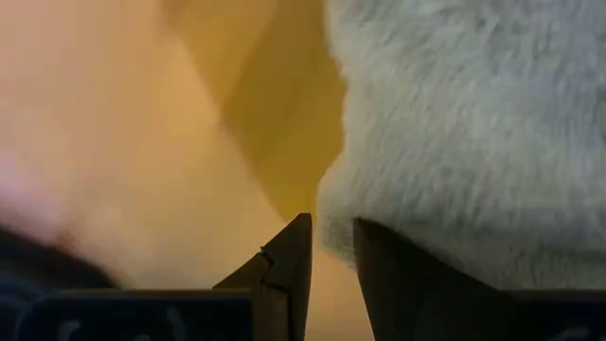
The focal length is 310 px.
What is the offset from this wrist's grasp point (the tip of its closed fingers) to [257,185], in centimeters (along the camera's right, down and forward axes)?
(-3.0, -1.4, 1.6)

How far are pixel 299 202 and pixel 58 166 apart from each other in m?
0.100

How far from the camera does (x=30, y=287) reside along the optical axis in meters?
0.135

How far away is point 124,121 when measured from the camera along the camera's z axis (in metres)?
0.114

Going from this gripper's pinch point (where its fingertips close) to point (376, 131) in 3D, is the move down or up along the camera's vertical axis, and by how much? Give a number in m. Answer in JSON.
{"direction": "up", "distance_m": 0.032}

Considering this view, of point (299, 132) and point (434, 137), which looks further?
point (299, 132)

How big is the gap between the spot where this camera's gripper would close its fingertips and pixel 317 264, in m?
0.042

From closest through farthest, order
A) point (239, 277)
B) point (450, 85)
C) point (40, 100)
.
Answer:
point (239, 277), point (450, 85), point (40, 100)

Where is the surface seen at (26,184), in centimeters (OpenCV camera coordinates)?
(-11.9, 0.5, 12.9)

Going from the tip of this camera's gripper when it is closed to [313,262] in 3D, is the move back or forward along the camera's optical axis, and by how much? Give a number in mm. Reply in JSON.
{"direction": "forward", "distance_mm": 33}

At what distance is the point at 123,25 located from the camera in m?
0.099

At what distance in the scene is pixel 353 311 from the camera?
0.522ft

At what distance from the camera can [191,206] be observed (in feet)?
0.436

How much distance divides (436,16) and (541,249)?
70 mm

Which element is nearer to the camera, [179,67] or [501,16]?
[501,16]

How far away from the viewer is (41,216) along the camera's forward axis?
0.136 metres

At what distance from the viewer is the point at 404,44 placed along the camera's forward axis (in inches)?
3.63

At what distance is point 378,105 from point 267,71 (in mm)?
39

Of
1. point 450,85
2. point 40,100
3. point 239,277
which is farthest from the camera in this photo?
point 40,100

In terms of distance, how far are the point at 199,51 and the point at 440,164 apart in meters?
0.085

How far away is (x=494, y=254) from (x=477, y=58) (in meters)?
0.054

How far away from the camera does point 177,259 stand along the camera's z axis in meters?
0.146

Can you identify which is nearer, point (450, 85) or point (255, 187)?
point (450, 85)

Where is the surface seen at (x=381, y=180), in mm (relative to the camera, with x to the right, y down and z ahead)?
(24, 2, 98)

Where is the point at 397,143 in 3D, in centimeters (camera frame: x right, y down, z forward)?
(2.8, -0.9, 9.5)

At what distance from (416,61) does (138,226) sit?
132 mm

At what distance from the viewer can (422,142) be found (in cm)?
9.2
